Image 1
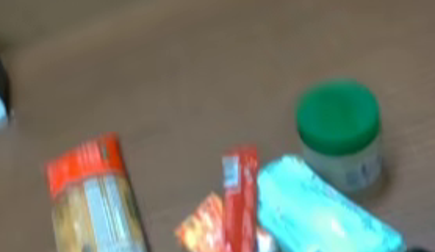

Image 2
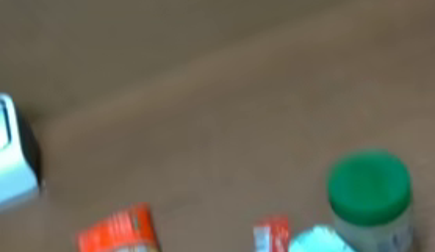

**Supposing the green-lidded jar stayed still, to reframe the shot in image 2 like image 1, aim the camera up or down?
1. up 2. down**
2. down

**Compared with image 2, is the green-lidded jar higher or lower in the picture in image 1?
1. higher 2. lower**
1. higher

